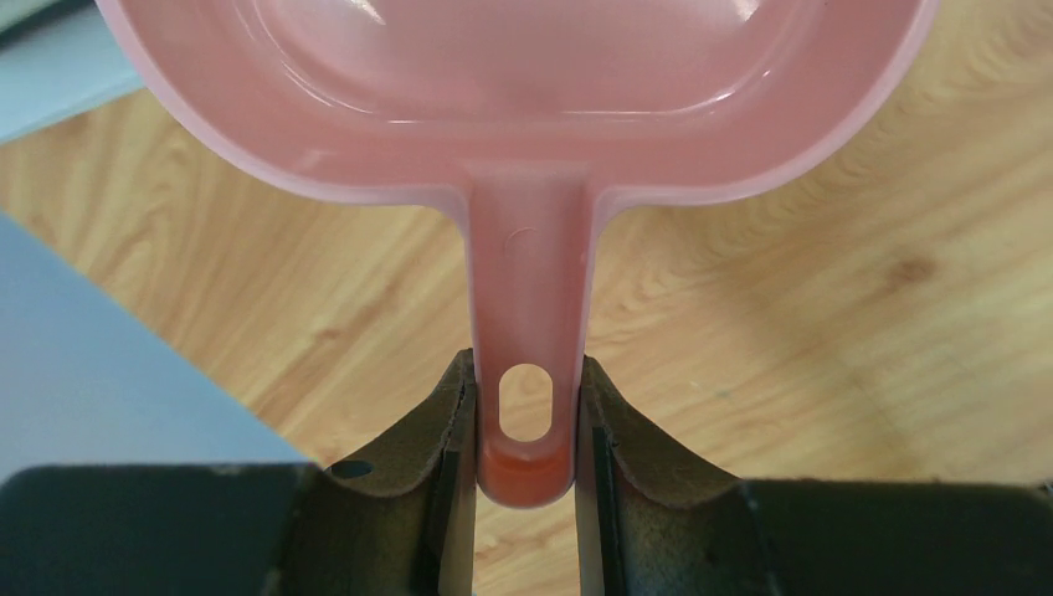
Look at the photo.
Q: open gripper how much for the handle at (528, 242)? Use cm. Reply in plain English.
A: The width of the handle at (528, 242) is 2.4 centimetres.
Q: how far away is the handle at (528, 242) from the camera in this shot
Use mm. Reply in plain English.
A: The depth of the handle at (528, 242) is 108 millimetres.
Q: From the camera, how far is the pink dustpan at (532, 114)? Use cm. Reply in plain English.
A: Along the camera's viewing axis, the pink dustpan at (532, 114) is 11.7 centimetres out.
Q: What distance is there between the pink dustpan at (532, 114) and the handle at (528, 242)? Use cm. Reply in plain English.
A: The distance of the pink dustpan at (532, 114) from the handle at (528, 242) is about 3.0 centimetres.
